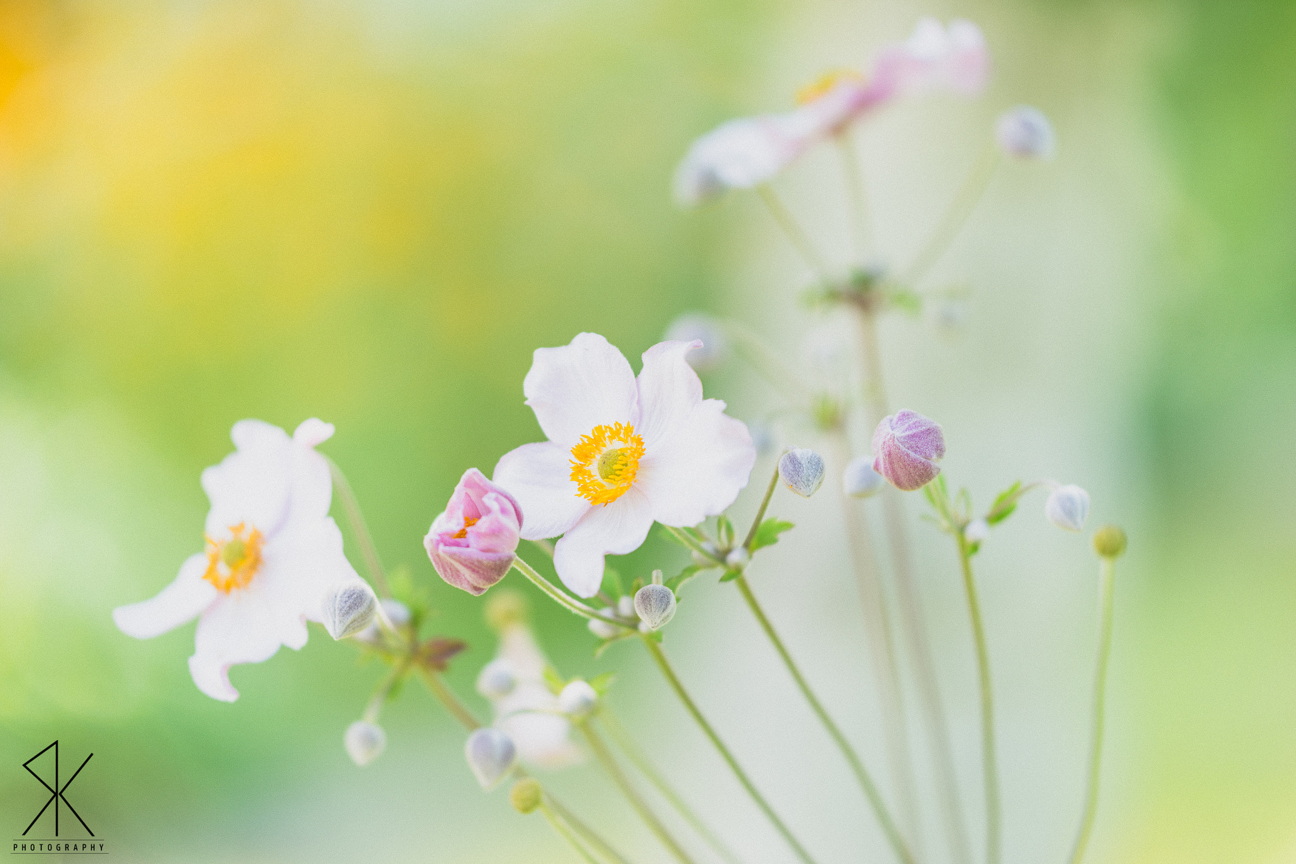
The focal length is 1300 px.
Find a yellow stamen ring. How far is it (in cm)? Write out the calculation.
Position in the image: (607, 463)
Opposite edges: (587, 499), (628, 424)
Size in the image = √((628 - 587)² + (499 - 424)²) = 85 px
True size ≈ 1.5 cm
Depth = focal length · true size / size in the image = 1300 · 1.5 / 85 = 22.9 cm
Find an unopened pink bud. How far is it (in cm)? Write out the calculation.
Position in the image: (474, 534)
Opposite edges: (463, 588), (488, 479)
Size in the image = √((488 - 463)² + (588 - 479)²) = 112 px
True size ≈ 1.8 cm
Depth = focal length · true size / size in the image = 1300 · 1.8 / 112 = 20.9 cm
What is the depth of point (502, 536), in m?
0.214
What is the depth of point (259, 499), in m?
0.254
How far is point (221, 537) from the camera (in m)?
0.255
